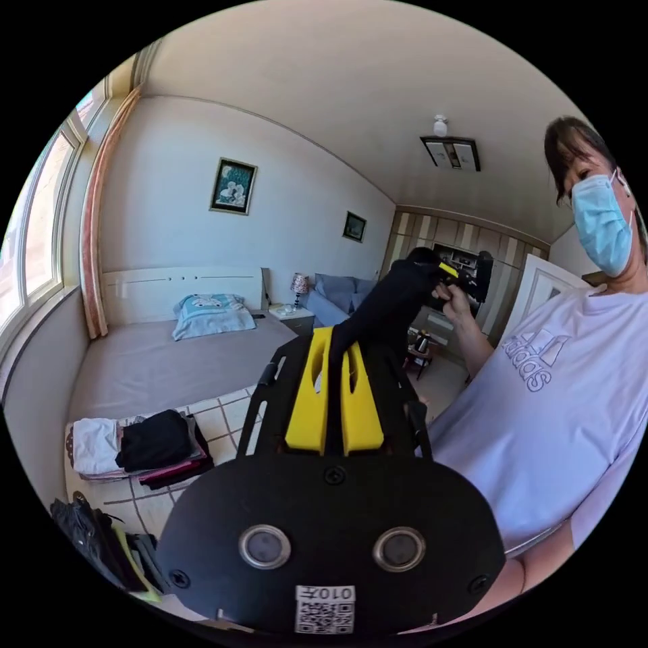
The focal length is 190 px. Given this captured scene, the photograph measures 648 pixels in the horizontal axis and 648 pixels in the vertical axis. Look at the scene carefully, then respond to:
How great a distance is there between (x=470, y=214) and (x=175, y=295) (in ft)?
16.202

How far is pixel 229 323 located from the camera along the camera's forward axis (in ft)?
5.593

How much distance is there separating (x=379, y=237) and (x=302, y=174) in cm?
224.2

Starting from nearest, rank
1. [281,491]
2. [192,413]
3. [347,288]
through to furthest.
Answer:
[281,491] < [192,413] < [347,288]

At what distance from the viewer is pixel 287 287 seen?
105.32 inches

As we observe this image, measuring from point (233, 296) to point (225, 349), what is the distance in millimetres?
886

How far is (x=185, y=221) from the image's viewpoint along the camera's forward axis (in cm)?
141.9

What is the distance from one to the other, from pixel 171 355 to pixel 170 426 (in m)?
0.888

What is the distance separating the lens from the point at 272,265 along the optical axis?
2368mm

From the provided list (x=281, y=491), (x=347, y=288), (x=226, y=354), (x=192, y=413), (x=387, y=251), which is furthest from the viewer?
(x=387, y=251)

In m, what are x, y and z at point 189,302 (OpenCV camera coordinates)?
(-1.414, -0.275, 1.629)

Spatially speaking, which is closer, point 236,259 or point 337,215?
point 236,259

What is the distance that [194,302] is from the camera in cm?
164.3

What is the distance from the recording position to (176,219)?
52.89 inches

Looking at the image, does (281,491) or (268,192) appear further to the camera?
(268,192)

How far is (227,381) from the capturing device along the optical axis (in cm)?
108.0

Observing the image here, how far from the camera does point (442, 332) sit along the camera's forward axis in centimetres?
350.6

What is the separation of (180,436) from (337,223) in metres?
3.228

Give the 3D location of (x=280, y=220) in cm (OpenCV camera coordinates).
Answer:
(-60.4, -140.1, 216.1)

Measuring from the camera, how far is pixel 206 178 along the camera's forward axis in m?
1.328

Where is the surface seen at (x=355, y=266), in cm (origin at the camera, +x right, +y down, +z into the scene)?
(54.6, -122.2, 356.7)

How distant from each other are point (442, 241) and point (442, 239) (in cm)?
3.0

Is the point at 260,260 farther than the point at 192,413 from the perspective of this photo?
Yes
